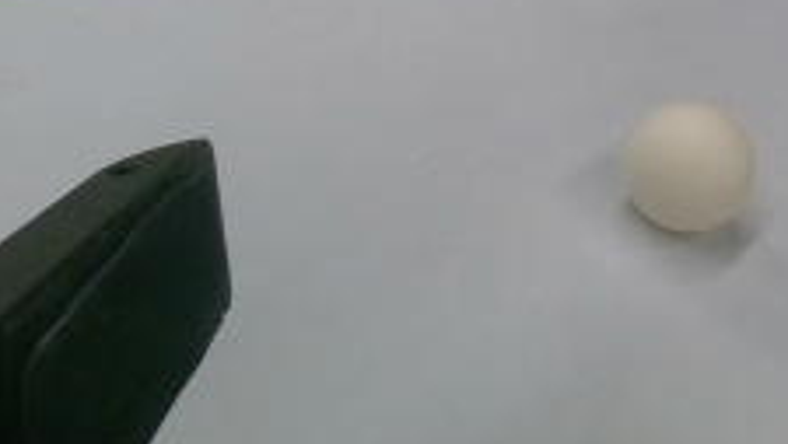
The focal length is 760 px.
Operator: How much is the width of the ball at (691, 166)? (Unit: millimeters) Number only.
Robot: 39
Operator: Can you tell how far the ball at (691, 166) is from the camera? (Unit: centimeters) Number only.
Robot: 21.9
